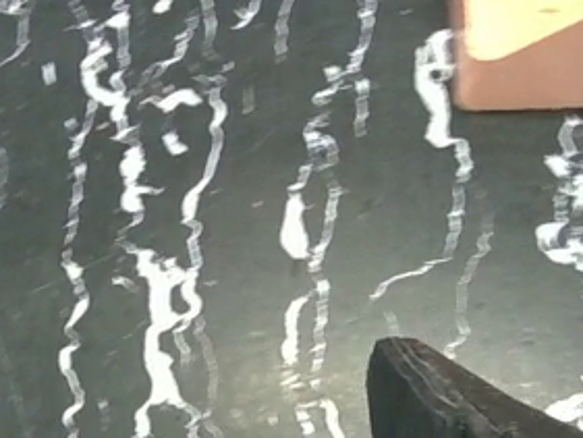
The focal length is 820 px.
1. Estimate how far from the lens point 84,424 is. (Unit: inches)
Its depth is about 12.2in.
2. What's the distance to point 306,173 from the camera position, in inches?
Around 13.3in.
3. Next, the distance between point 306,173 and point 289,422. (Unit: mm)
Close to 100mm.
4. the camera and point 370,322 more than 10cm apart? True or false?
True.
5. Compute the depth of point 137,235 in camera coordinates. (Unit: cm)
Point 137,235 sits about 33.3cm away.
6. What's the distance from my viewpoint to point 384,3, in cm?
The camera is 35.9cm from point 384,3.
